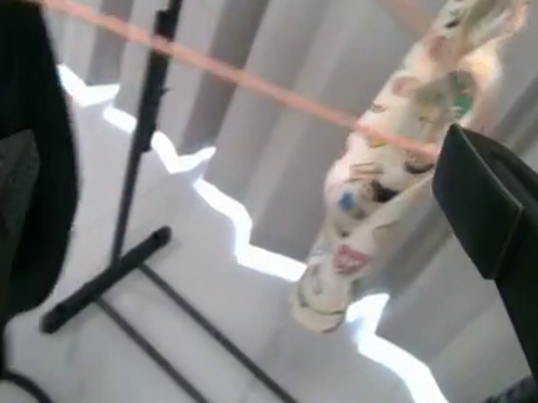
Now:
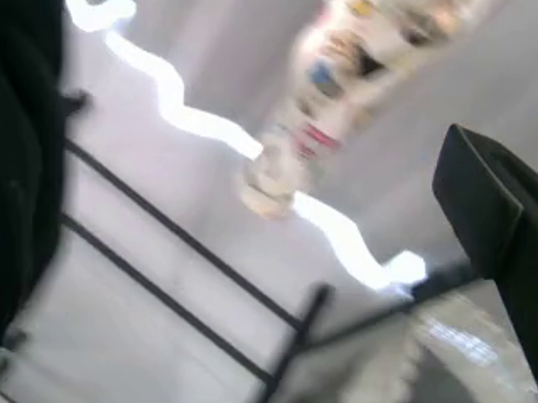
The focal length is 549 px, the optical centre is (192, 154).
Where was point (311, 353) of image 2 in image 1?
out of view
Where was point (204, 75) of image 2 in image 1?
[268, 217]
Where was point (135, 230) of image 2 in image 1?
[205, 359]
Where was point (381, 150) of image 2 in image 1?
[448, 288]
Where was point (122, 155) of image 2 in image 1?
[197, 287]
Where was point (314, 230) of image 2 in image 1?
[394, 378]
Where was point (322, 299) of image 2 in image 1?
out of view
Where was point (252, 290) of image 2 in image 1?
out of view
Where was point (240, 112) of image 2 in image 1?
[310, 250]
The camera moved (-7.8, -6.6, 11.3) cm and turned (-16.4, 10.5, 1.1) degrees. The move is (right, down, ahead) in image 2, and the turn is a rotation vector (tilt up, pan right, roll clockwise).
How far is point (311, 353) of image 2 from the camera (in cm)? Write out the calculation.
In image 1: out of view, so can't triangulate
Depth ≈ 109.1 cm
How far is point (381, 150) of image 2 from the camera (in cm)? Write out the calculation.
In image 1: (448, 288)
Lens distortion: small
Without the rotation = (448, 288) rotated by (16.4, -10.5, -1.1) degrees = (330, 121)
Parallax in x = 330 - 381 = -51 px
Pixels from centre = 330 - 192 = 138 px
Depth = (focal length × move right - pixels from centre × move ahead) / parallax = (549 × (-7.8) - 138 × 11.3) / (-51) = (-4282.2 - 1559.4) / (-51) = -5841.6 / (-51) = 114.5 cm
